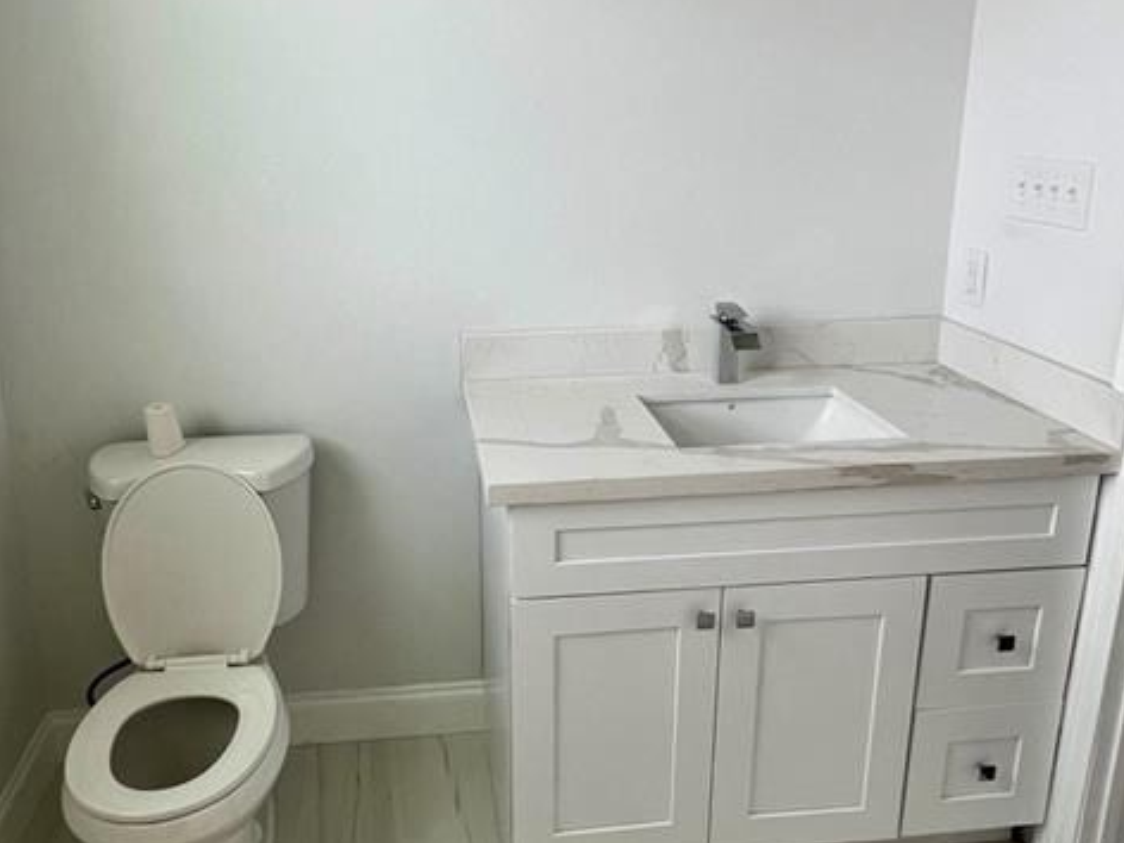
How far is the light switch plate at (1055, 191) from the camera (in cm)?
170.7
